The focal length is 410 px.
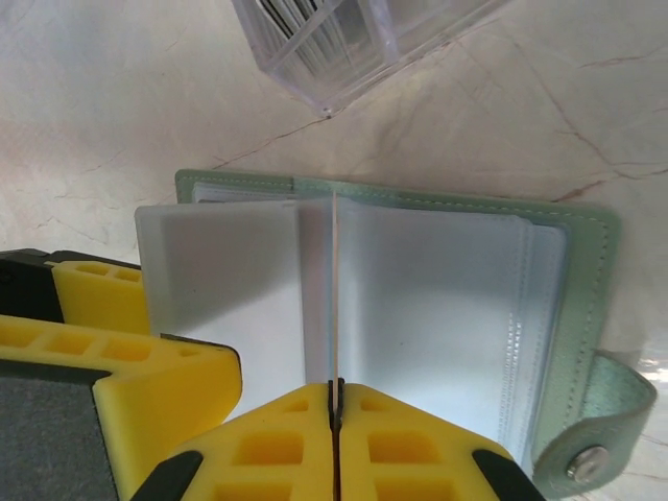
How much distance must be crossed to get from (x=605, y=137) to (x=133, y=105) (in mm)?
190

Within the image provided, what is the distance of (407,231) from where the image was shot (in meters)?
0.129

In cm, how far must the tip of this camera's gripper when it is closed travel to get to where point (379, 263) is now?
5.5

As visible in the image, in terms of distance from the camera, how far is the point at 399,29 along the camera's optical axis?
118mm

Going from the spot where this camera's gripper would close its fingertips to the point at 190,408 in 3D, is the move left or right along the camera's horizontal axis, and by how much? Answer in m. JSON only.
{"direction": "left", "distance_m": 0.035}

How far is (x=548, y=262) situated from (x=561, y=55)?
53mm

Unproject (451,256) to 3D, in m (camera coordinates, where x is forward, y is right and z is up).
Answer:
(0.125, 0.037, -0.001)

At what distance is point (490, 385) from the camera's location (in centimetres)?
12.3

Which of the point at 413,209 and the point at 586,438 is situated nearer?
the point at 586,438

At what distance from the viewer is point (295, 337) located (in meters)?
0.159

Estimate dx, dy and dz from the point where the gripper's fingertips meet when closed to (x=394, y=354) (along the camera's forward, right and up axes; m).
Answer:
(0.046, 0.021, 0.000)

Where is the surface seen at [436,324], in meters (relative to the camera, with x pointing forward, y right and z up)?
(0.130, 0.034, -0.023)

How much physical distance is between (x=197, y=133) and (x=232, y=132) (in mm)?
20

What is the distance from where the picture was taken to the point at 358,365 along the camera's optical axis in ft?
0.486

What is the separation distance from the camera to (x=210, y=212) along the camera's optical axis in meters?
0.118

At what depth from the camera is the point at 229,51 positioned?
0.154 meters

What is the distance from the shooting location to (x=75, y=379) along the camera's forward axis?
80mm

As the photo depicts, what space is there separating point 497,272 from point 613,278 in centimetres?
2.8

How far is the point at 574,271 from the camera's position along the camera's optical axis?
0.360 feet

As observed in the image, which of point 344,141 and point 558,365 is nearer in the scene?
point 558,365

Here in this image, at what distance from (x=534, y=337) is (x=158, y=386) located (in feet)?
0.331

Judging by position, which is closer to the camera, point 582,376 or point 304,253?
point 582,376

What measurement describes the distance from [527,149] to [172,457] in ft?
0.354

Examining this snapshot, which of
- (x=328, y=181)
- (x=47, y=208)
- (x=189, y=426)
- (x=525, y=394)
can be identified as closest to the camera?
(x=189, y=426)

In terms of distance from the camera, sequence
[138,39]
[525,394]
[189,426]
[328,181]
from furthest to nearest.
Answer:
[138,39]
[328,181]
[525,394]
[189,426]

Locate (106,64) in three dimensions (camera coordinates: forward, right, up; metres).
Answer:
(0.195, -0.106, 0.090)

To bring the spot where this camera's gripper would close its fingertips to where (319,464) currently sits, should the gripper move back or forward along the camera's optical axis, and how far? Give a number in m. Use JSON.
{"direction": "back", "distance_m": 0.033}
